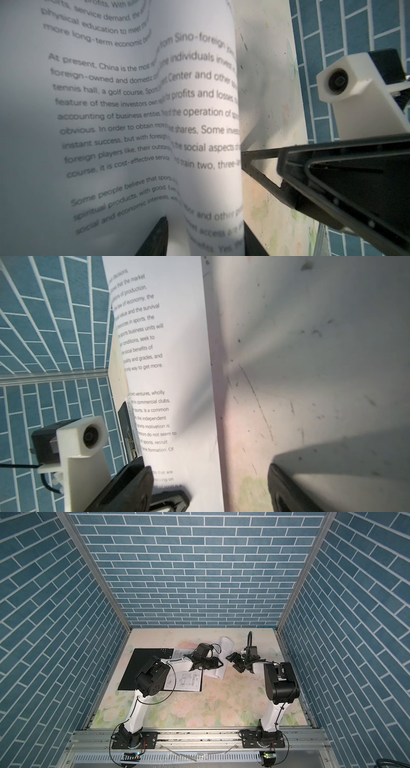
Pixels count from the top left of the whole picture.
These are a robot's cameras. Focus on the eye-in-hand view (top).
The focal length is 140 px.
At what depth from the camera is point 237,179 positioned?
0.063 m

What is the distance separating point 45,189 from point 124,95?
0.055m

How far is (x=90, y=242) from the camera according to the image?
7.2 cm

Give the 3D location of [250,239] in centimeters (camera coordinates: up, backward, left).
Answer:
(-4.5, -6.8, -2.5)

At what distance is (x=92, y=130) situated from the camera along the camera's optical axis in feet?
0.246

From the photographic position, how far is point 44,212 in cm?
6.2

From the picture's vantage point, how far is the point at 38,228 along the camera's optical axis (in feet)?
0.197

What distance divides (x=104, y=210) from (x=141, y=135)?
0.139ft

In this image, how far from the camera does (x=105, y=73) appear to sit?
81 millimetres

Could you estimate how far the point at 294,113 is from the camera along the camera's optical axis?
1.097 ft

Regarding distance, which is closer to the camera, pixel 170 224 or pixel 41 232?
pixel 41 232

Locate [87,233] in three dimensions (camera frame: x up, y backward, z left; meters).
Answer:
(-0.044, -0.071, 0.056)

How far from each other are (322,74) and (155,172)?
0.160 meters

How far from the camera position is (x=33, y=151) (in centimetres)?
6.1

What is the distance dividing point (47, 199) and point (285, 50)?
0.404 metres

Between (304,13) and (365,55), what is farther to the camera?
(304,13)

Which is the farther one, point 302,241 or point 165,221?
point 302,241

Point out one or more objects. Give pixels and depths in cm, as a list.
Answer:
- printed sheet [100,132]: 7.7 cm
